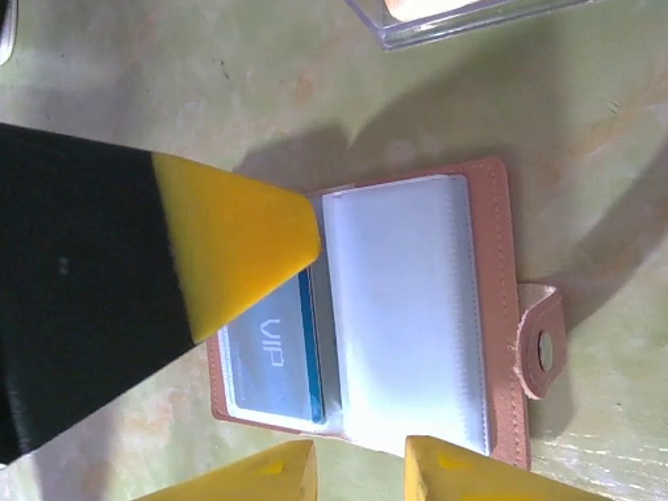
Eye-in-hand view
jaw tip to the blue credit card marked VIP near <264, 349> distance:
13.9 centimetres
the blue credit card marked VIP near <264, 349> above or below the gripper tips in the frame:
above
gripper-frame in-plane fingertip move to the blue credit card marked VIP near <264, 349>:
4.0 centimetres left, 5.7 centimetres down
